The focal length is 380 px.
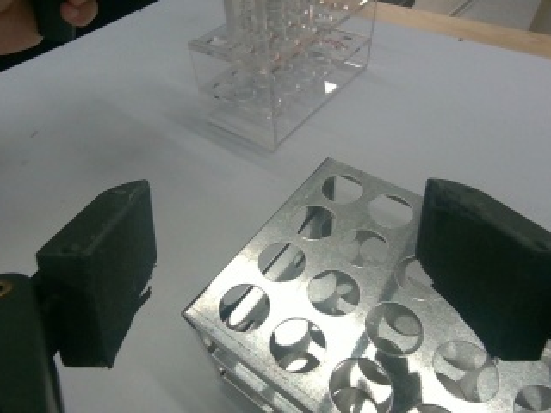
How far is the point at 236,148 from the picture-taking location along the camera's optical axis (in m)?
0.31

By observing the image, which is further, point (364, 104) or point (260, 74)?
point (364, 104)

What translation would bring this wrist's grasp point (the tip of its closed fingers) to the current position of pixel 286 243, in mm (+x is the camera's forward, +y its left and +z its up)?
(41, 0, -9)

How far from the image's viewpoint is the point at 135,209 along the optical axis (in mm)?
87

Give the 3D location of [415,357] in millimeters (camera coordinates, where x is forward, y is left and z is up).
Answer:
(121, -45, -48)

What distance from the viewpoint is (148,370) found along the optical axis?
192 mm

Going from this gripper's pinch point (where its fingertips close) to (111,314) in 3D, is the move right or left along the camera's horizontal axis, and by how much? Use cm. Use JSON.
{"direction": "left", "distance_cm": 3.7}

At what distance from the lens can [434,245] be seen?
3.84 inches

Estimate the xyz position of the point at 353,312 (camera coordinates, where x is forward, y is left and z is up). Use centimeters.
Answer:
(13.2, -2.7, -3.7)

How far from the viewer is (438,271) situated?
0.10 m

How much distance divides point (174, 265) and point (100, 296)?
6.64 inches

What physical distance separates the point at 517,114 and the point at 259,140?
216 mm

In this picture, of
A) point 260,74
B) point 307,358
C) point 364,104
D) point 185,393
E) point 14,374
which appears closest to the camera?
point 14,374

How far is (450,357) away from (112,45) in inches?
18.96

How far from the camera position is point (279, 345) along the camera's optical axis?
12.9cm

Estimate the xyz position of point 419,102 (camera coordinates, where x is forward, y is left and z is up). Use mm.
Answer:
(336, -127, 92)

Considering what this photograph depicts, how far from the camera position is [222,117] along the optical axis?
31.9 cm

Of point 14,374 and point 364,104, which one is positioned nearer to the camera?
point 14,374

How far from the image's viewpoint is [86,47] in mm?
449

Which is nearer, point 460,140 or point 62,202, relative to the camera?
point 62,202

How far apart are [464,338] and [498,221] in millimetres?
61

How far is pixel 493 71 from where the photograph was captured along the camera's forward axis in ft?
1.19

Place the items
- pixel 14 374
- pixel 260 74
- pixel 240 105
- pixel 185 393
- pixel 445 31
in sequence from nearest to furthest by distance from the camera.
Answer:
pixel 14 374, pixel 185 393, pixel 260 74, pixel 240 105, pixel 445 31

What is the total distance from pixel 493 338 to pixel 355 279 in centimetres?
6.1

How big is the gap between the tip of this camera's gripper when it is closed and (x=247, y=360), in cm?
4.8

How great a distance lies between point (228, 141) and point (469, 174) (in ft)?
0.61

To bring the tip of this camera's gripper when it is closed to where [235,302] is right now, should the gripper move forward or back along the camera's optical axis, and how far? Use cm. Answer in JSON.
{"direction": "forward", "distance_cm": 2.6}
